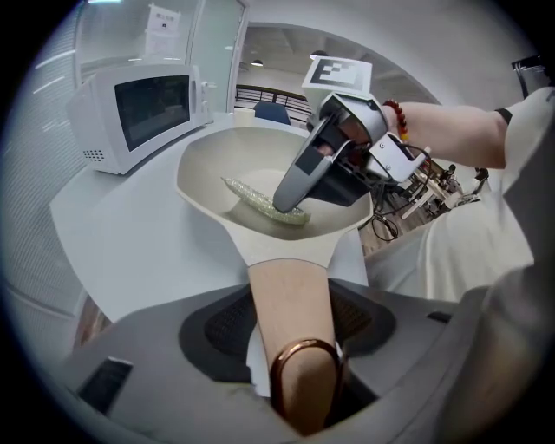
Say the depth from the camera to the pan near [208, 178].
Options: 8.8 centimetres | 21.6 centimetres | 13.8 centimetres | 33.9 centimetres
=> 21.6 centimetres
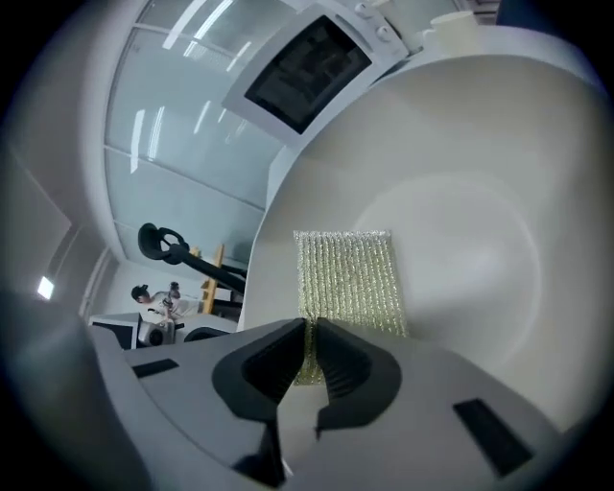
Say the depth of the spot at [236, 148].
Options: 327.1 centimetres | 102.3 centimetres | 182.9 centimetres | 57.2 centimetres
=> 102.3 centimetres
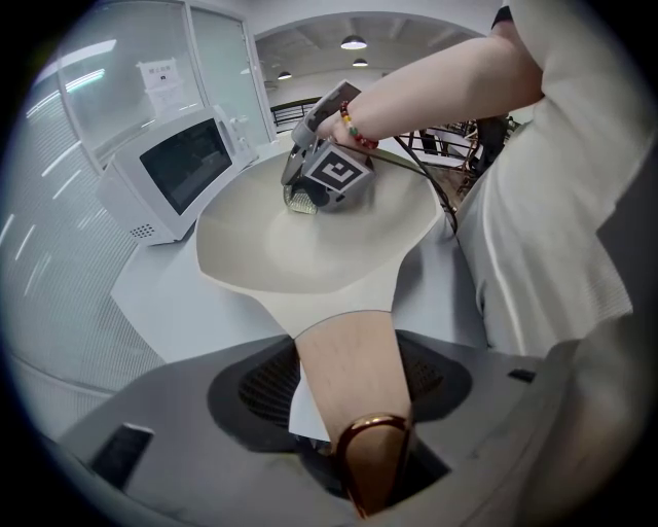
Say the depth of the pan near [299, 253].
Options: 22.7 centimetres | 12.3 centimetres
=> 22.7 centimetres
